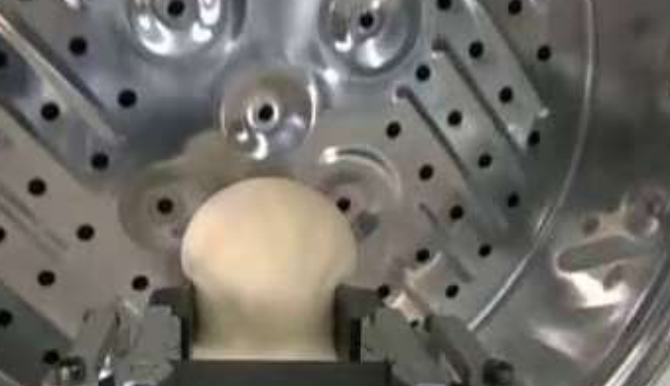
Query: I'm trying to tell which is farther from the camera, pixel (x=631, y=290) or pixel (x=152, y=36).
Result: pixel (x=631, y=290)
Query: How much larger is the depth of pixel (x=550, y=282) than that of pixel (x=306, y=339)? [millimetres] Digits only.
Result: 69
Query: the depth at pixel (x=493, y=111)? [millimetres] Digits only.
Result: 277
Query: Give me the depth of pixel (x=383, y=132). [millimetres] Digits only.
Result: 261
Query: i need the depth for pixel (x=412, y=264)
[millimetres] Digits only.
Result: 286
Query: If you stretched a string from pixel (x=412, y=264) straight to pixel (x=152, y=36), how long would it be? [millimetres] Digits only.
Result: 146
